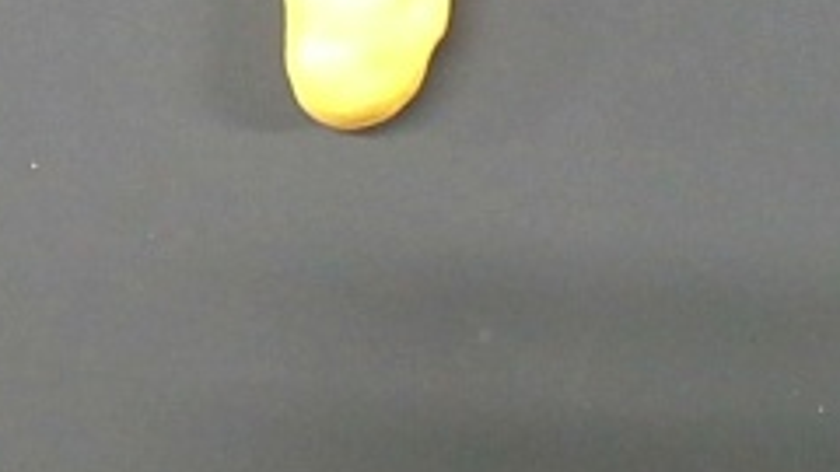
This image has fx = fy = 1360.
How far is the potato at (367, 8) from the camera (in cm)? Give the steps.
Physical span ≈ 6.5 cm
Opposite edges: (281, 8), (453, 8)
Apparent span = 453 − 281 = 172 px
Distance from the camera = focal length × physical span ÷ apparent span = 1360 × 6.5 ÷ 172 = 51.4 cm
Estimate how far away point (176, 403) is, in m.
0.588
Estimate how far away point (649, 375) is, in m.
0.580
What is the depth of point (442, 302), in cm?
57.8
